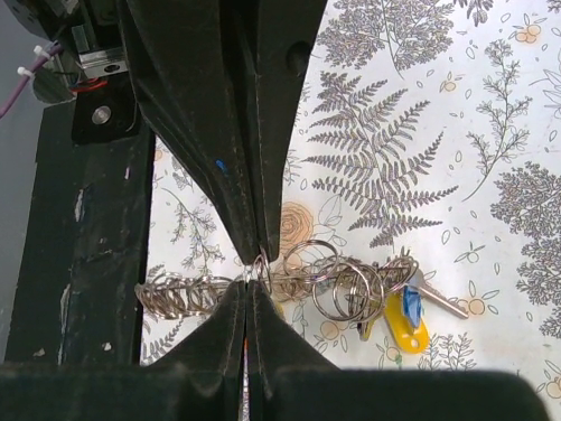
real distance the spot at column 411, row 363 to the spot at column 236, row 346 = 21.3 cm.
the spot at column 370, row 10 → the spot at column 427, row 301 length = 24.8 cm.
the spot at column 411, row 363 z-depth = 26.9 cm.
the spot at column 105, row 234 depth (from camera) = 36.2 cm.
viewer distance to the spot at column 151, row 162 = 38.2 cm.
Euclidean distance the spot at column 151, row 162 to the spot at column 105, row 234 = 7.4 cm.
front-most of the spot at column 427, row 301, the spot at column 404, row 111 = The spot at column 427, row 301.
